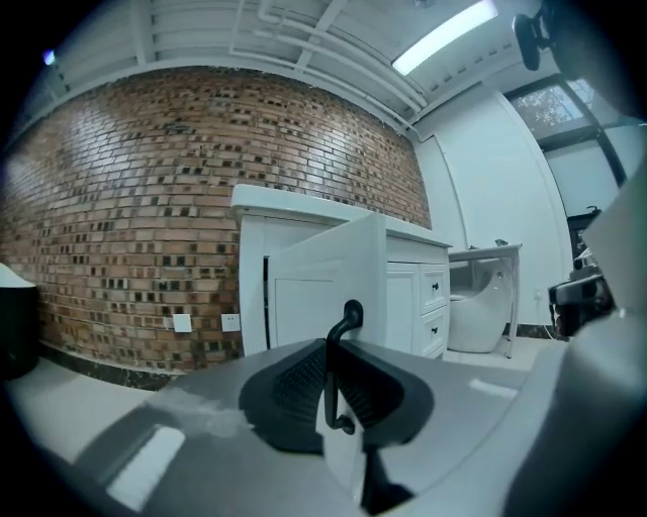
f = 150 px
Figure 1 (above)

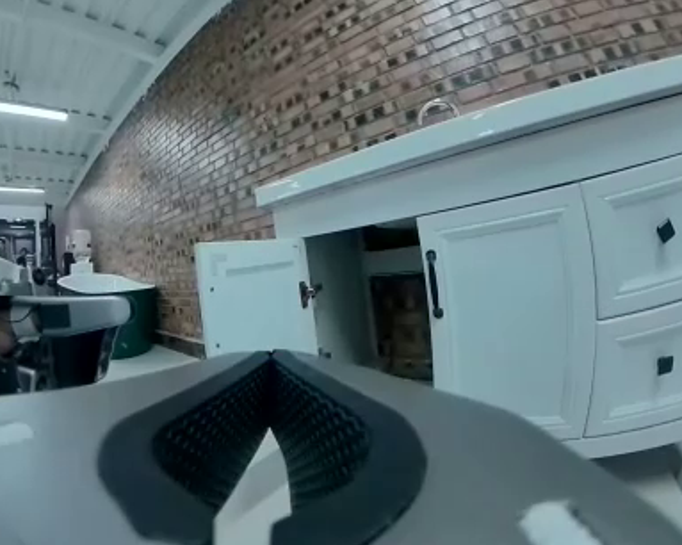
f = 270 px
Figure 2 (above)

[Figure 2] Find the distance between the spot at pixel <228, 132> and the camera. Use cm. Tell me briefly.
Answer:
Maybe 132.9cm.
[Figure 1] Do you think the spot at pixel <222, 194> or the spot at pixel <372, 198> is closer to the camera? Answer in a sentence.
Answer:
The spot at pixel <222, 194> is nearer.
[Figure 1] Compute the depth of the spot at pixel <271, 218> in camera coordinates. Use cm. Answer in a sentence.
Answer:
It's 33.0cm away.
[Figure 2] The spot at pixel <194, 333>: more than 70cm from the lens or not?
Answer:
yes
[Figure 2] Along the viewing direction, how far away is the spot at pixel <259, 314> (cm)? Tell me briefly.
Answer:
Roughly 50.6cm.
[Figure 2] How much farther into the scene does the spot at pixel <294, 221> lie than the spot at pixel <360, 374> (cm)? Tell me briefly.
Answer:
53.2cm behind.
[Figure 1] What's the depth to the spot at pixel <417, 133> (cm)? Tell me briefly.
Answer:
151.4cm.
